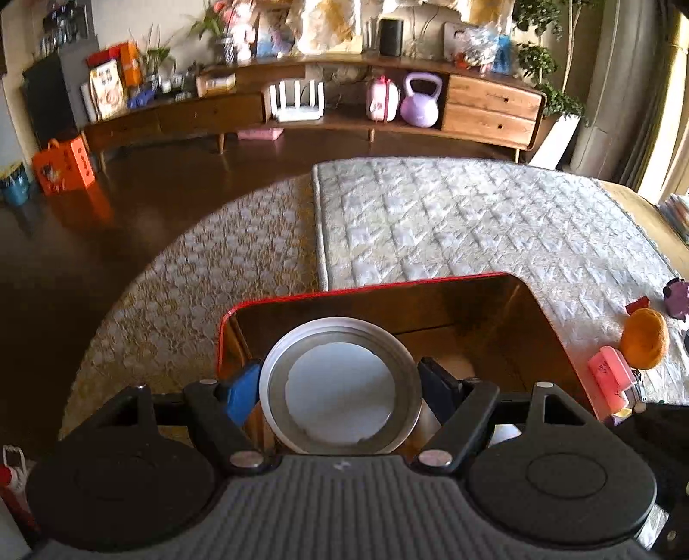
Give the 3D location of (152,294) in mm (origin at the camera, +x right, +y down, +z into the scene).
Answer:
(-171, 7, 256)

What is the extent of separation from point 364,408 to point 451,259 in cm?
19.5

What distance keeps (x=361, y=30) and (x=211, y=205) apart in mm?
1127

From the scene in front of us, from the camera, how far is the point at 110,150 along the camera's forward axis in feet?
5.018

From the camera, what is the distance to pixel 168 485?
0.047m

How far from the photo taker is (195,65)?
1.276 metres

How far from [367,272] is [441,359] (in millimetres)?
98

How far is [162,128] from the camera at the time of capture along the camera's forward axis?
133.9 cm

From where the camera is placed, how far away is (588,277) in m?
0.276

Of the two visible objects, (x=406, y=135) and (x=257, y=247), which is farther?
(x=406, y=135)

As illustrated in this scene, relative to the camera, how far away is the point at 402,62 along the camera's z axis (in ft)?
3.973

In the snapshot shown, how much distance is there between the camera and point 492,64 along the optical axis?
118.5cm

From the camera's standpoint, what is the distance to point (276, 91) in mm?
1368

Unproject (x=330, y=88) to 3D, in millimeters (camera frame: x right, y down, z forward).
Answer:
(-61, -1082, 1529)

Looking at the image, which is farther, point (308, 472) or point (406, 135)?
point (406, 135)

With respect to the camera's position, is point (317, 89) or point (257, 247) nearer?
point (257, 247)

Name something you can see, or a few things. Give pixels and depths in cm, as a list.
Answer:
- red-rimmed box [538,310]: 16.6 cm
- round steel cup [340,388]: 13.3 cm

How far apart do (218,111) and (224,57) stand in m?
0.295
